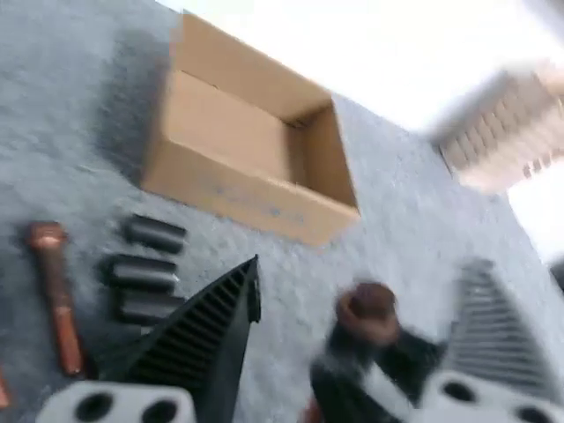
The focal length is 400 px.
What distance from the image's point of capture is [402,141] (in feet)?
1.935

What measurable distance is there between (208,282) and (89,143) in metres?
0.119

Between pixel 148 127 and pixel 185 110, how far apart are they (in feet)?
0.146

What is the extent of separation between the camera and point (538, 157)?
25.14 inches

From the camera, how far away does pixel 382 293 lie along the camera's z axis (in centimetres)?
12.9

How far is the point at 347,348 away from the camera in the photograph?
0.124 m

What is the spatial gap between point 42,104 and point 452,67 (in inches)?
20.06

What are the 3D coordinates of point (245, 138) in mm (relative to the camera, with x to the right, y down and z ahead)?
(-33, -66, 360)

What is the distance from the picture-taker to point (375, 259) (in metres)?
0.377

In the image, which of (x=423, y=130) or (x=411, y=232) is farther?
(x=423, y=130)

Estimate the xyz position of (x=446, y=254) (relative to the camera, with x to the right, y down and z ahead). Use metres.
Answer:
(0.192, 0.050, 0.465)

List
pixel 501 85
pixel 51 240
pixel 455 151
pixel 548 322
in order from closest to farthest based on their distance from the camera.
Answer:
pixel 51 240, pixel 548 322, pixel 501 85, pixel 455 151

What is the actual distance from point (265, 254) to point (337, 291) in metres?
0.070

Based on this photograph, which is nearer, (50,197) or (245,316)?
(245,316)

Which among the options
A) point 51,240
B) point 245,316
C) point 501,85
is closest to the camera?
point 245,316

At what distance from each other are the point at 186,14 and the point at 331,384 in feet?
1.002

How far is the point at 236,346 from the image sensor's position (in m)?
0.105

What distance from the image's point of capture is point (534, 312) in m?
0.513

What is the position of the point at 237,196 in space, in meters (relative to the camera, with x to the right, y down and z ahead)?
(-0.030, -0.011, 0.270)

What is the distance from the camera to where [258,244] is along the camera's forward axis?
0.298 metres

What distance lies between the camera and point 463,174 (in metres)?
0.641

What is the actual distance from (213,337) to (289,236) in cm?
21.7

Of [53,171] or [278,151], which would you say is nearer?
[53,171]
